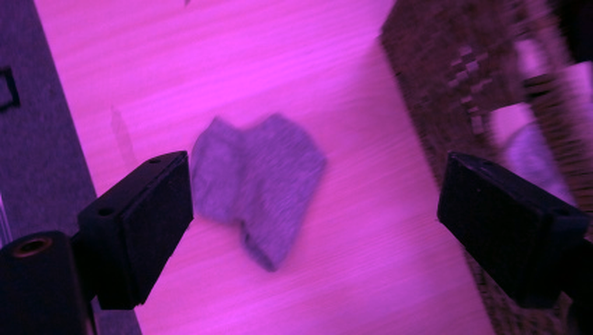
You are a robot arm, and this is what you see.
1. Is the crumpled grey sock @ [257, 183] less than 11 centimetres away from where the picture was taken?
Nope.
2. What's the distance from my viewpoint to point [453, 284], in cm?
Approx. 21.8 centimetres.
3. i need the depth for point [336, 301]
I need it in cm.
Approx. 21.6 centimetres.
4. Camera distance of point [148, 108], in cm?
Approx. 22.5 centimetres.
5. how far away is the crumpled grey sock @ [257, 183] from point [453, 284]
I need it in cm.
Approx. 15.8 centimetres.
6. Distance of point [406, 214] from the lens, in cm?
Approx. 22.1 centimetres.
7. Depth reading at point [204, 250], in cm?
Approx. 21.8 centimetres.
